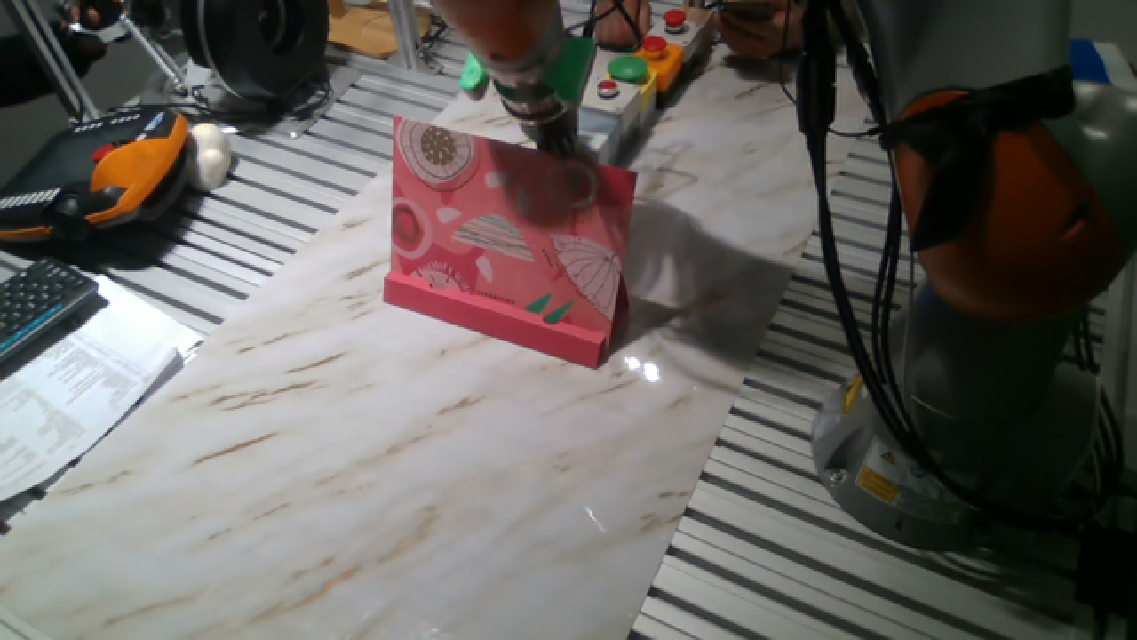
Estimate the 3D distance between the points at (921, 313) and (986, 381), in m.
0.075
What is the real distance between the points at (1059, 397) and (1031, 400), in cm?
2.8
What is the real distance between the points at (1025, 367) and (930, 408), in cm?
7.8
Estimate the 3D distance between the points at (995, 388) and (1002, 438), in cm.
4.8
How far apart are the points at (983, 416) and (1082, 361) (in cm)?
9.2
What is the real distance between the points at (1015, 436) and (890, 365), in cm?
11.0
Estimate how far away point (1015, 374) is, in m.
0.651
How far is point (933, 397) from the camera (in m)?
0.672
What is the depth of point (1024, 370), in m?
0.650
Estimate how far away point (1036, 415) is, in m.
0.660
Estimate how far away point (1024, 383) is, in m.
0.651
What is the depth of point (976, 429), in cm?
66.7
